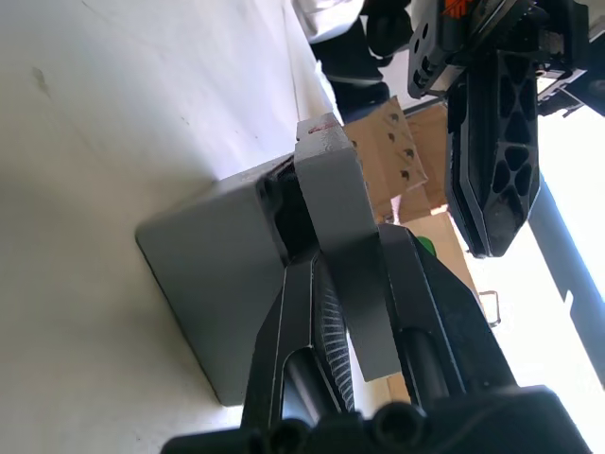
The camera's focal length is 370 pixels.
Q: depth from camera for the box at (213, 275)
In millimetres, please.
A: ~104 mm
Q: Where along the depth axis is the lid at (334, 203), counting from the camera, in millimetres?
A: ~91 mm
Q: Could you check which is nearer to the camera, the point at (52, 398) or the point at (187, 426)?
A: the point at (52, 398)
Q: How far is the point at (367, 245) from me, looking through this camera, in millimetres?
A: ~94 mm
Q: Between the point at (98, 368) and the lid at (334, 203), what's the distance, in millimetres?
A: ~67 mm
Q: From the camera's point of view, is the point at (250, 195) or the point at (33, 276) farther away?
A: the point at (250, 195)
